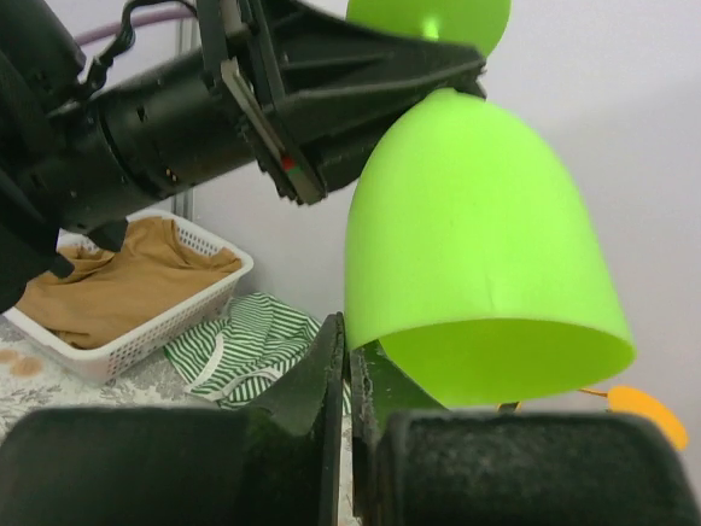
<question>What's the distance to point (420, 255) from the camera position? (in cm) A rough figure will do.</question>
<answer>I'd say 12 cm.</answer>
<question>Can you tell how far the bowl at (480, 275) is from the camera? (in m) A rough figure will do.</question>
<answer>0.11 m.</answer>
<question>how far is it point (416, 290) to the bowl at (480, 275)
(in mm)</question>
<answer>Straight line: 15 mm.</answer>
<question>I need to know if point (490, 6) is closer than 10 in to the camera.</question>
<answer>Yes</answer>
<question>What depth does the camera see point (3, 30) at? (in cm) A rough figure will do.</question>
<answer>It's about 17 cm away.</answer>
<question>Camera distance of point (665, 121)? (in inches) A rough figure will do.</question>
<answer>Looks like 17 in.</answer>
